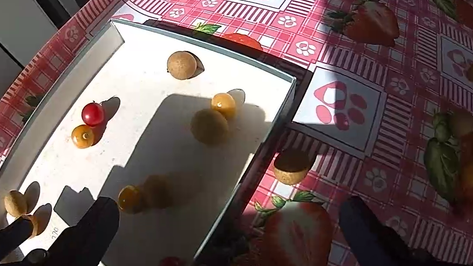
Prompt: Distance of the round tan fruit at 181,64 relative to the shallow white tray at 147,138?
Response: Roughly 6.8cm.

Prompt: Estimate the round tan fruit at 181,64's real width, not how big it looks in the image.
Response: Roughly 2.7cm.

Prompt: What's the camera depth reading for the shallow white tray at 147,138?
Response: Roughly 21.2cm.

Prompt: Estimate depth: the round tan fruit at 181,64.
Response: Roughly 21.8cm.

